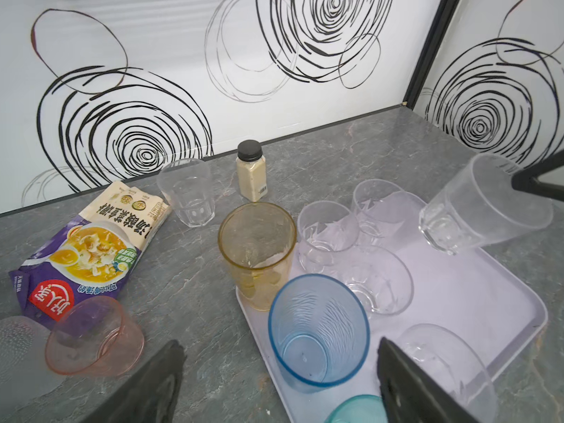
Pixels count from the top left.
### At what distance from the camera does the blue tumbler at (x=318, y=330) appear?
roughly 0.297m

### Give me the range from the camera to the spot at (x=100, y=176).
roughly 0.519m

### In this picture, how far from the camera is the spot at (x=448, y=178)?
roughly 0.514m

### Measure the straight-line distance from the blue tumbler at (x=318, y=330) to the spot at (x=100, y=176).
roughly 0.539m

